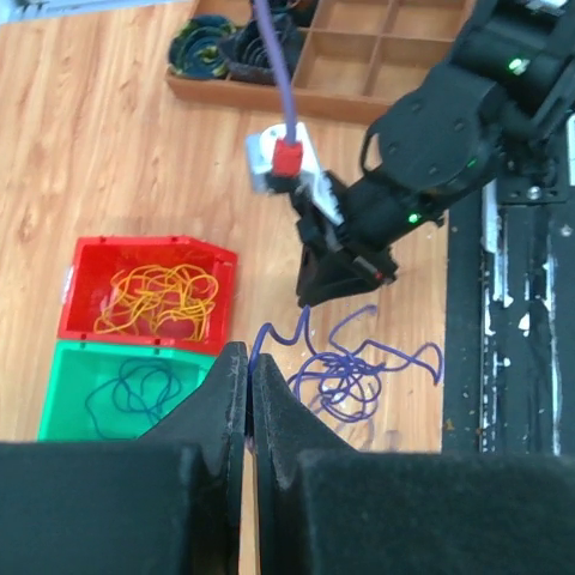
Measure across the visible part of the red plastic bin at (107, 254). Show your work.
Real span ≈ 18.4 cm
Opposite edges: (69, 282), (231, 299)
Apparent span = √((231 − 69)² + (299 − 282)²) = 163 px
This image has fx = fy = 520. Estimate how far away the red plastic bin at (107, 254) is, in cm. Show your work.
Distance from the camera = focal length × real span / apparent span = 520 × 18.4 / 163 = 58.7 cm
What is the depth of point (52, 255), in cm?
69.5
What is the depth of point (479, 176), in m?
0.342
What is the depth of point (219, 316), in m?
0.565
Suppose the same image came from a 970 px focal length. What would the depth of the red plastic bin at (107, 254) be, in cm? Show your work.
Distance from the camera = focal length × real span / apparent span = 970 × 18.4 / 163 = 109.5 cm
